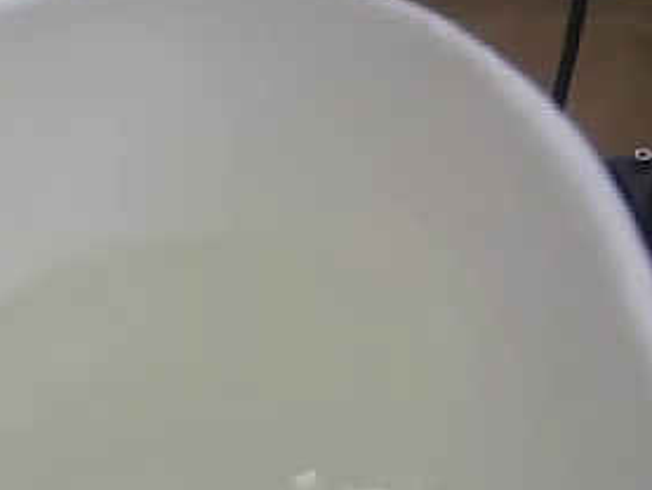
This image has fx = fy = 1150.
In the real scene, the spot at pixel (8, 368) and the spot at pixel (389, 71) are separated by 5.2 centimetres, point to point.
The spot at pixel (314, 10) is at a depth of 11.2 centimetres.
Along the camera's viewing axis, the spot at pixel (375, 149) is 11.7 centimetres out.
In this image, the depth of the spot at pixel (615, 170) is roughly 49.8 centimetres.
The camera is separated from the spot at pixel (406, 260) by 12.0 centimetres.
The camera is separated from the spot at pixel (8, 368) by 12.5 centimetres.
